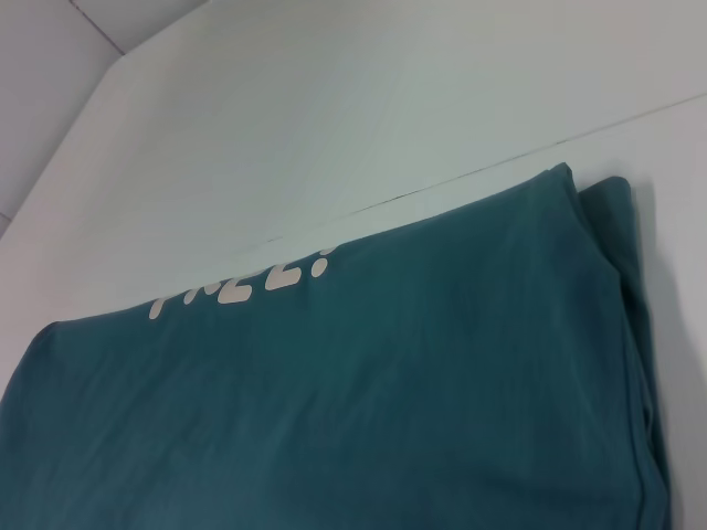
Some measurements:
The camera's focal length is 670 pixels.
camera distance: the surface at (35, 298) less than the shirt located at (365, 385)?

No

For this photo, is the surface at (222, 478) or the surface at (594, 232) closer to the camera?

It's the surface at (594, 232).

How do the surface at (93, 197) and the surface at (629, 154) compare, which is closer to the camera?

The surface at (629, 154) is closer.

